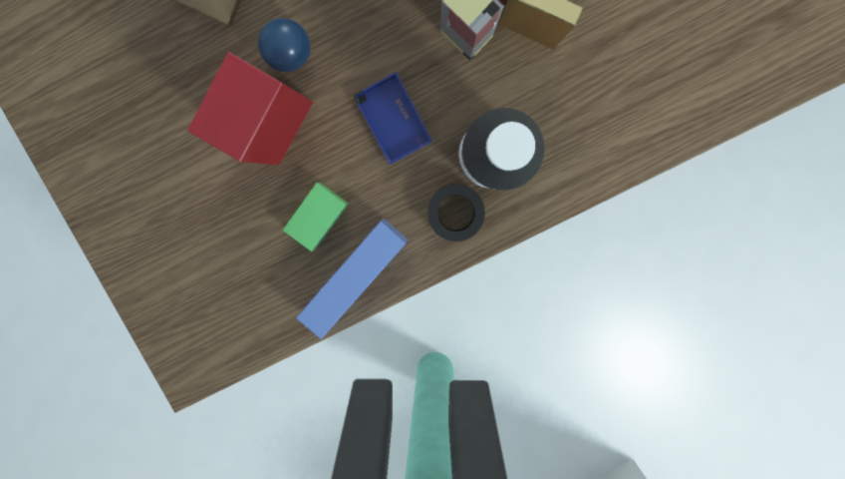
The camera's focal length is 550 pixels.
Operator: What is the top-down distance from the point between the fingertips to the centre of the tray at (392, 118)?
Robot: about 12.0 centimetres
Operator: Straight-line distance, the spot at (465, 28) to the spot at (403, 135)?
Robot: about 11.6 centimetres
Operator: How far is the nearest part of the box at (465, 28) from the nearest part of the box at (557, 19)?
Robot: about 1.1 centimetres
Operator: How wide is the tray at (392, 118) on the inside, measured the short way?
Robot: about 3.9 centimetres
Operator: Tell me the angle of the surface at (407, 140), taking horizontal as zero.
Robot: about 0°
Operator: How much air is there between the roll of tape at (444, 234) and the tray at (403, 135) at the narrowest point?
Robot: about 3.9 centimetres
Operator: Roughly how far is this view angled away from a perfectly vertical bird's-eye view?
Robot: about 7°
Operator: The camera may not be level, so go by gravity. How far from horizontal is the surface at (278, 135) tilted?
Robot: about 90°
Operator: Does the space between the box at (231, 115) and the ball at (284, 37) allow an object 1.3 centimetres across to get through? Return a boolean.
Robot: false
